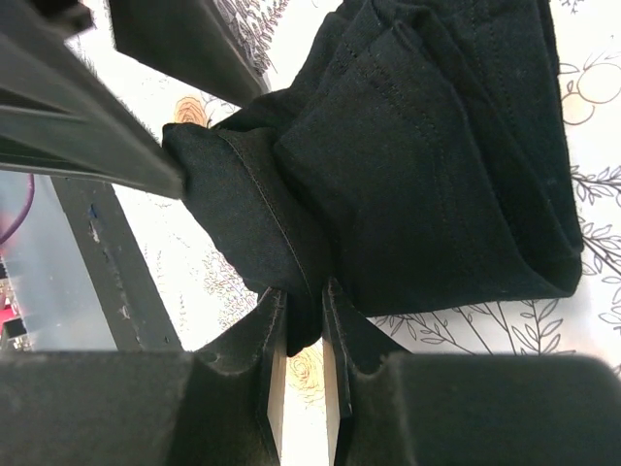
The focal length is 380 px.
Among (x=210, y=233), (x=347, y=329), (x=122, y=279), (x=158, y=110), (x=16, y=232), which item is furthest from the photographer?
(x=16, y=232)

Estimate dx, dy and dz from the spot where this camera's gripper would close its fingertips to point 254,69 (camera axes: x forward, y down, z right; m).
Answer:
(0.029, -0.098, -0.025)

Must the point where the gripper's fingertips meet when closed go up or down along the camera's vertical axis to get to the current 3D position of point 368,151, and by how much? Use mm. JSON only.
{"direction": "up", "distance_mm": 48}

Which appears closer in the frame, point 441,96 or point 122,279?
point 441,96

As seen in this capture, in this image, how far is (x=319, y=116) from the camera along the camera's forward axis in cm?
13.7

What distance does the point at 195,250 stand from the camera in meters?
0.24

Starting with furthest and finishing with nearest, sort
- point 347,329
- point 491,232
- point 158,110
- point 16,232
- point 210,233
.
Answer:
point 16,232
point 158,110
point 210,233
point 491,232
point 347,329

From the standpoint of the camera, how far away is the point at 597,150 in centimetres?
10.1

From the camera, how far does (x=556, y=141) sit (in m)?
0.10

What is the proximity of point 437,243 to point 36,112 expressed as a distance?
13.1 cm

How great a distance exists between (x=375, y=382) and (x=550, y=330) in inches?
3.93

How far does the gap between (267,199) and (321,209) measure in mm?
26

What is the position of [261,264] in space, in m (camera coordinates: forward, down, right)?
(0.132, 0.009, -0.017)

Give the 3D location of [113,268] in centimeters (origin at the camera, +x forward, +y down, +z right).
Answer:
(33.4, 2.7, -17.5)

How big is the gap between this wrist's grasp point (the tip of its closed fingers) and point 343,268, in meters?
0.02

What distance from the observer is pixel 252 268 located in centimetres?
13.4

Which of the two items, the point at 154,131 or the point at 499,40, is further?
the point at 154,131

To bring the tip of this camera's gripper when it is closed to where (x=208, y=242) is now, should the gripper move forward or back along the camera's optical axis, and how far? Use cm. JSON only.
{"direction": "forward", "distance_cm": 8.0}

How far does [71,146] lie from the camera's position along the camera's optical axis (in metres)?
0.12

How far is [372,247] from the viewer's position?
14.1 cm

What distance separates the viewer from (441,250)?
0.409 feet

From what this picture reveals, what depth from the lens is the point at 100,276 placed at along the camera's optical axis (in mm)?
357

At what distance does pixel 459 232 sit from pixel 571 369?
89 millimetres

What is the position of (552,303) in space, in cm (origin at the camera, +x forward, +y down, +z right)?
(11.4, 2.0, 7.3)

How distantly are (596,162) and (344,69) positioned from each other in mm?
81

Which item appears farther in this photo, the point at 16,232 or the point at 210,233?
the point at 16,232

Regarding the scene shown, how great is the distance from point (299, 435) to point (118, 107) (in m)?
0.18
